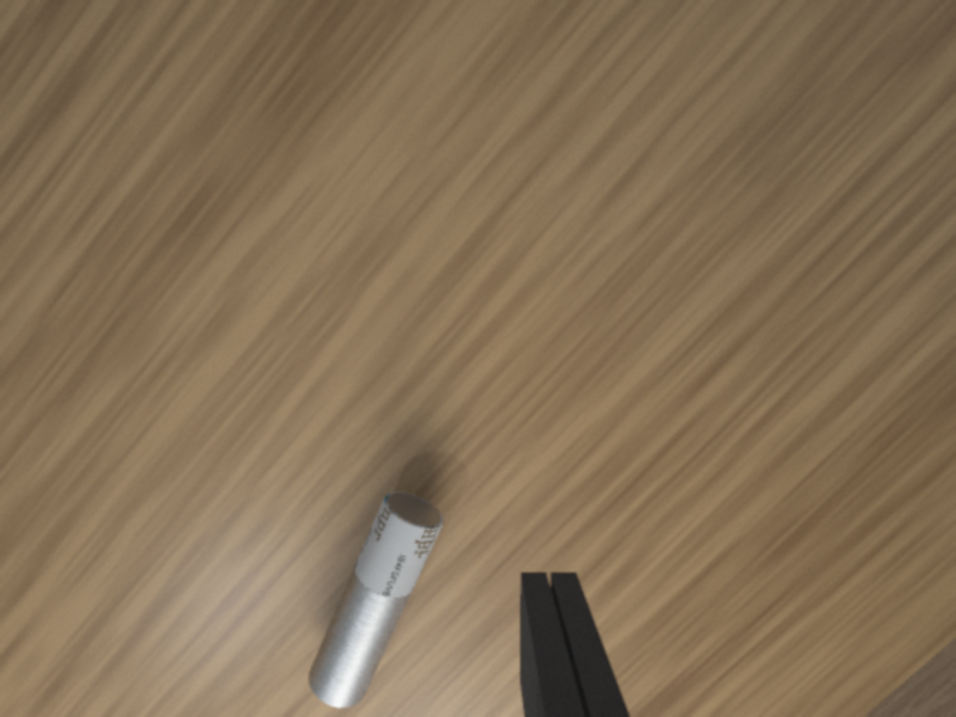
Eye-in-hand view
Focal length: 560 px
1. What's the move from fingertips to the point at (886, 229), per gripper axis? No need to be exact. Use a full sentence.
In the end effector's own frame, reaching the point at (886, 229) takes a move of 0.12 meters to the right, 0.07 meters up and 0.10 meters forward.
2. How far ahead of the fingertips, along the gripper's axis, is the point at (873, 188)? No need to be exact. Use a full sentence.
Depth-wise, along the approach, the point at (873, 188) lies in front of the fingers by 0.10 meters.
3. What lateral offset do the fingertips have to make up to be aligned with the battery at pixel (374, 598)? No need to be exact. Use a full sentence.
The sideways correction needed to align the end effector with the battery at pixel (374, 598) is 0.04 meters to the left.
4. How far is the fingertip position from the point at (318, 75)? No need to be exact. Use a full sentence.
The Euclidean distance from the gripper fingertips to the point at (318, 75) is 0.16 meters.
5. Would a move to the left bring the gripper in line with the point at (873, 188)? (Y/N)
N
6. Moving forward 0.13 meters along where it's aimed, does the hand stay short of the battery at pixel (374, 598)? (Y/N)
N
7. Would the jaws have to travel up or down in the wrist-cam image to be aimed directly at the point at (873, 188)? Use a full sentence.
In the gripper's camera frame, the direction toward the point at (873, 188) is up.
